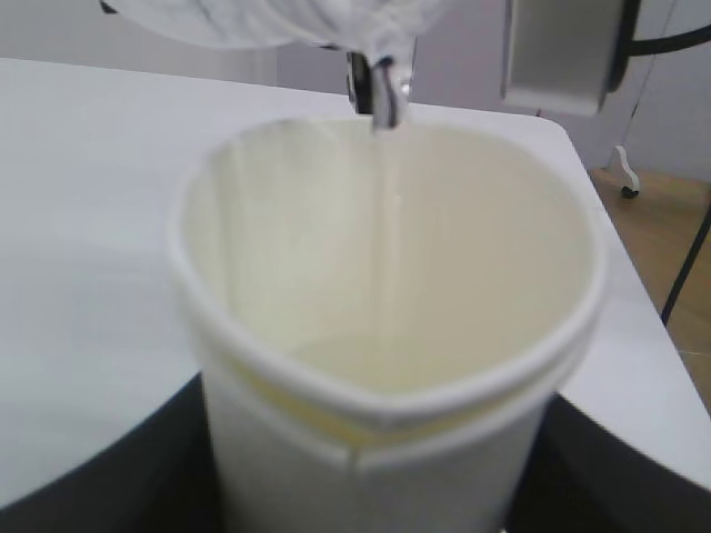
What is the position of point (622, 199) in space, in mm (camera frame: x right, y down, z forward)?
(911, -167, 1879)

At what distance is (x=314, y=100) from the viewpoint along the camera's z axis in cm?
50.6

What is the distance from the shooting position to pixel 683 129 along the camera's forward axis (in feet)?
6.22

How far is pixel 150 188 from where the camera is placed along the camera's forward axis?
35.8 cm

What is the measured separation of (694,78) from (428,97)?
34.85 inches

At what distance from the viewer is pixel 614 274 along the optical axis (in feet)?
1.03

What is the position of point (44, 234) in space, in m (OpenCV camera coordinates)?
(-0.174, -0.008, 0.308)

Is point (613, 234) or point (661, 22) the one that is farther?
point (661, 22)

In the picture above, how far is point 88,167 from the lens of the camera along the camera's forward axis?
1.230 ft

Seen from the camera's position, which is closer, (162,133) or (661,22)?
(162,133)

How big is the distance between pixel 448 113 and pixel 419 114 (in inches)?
1.08

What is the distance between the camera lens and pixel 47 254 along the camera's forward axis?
29.4cm

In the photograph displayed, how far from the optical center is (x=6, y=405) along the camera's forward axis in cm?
21.5

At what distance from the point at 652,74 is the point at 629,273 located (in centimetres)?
178.7

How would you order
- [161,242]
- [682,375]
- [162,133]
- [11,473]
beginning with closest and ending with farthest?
[11,473] → [682,375] → [161,242] → [162,133]

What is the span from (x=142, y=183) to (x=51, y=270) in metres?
0.10

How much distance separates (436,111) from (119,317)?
34.4 cm

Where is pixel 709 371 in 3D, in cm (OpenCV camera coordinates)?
(77.6, 27.0, 120.9)

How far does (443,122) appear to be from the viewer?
1.557ft

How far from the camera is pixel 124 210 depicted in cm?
33.4

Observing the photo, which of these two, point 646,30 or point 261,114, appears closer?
point 261,114

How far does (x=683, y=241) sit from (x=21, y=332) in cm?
182.8

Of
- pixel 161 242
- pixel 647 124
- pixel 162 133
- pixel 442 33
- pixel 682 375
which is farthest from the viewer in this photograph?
pixel 647 124
